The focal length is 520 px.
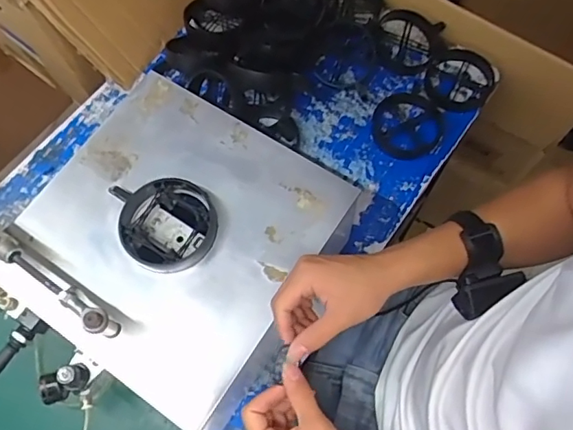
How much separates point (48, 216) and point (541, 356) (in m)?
0.496

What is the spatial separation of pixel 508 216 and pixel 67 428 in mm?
532

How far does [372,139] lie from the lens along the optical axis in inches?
30.75

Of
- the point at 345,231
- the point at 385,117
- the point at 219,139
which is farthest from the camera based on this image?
the point at 385,117

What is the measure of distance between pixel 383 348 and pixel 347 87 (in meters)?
0.403

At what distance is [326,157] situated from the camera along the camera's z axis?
30.33 inches

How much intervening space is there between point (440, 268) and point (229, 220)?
223mm

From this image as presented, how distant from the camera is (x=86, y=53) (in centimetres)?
76.8

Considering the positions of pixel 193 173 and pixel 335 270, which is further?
pixel 193 173

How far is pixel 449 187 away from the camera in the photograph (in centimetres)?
113.1

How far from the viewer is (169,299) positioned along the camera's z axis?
0.539 m

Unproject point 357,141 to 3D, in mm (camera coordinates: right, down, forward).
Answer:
(107, -110, 782)

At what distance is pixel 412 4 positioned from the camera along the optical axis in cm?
84.8

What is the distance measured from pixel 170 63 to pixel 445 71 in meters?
0.427

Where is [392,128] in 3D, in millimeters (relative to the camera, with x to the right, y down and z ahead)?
(158, -129, 775)

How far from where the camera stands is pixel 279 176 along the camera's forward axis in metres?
0.583

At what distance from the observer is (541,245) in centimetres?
49.7

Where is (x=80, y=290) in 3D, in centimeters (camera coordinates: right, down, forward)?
(-21.4, 7.9, 54.2)

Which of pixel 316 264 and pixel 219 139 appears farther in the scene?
pixel 219 139

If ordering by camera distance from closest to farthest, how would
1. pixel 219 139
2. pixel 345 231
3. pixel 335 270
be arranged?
pixel 335 270
pixel 219 139
pixel 345 231

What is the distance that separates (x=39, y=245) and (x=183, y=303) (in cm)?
17.2

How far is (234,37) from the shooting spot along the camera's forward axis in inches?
31.22

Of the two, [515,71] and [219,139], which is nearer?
[219,139]
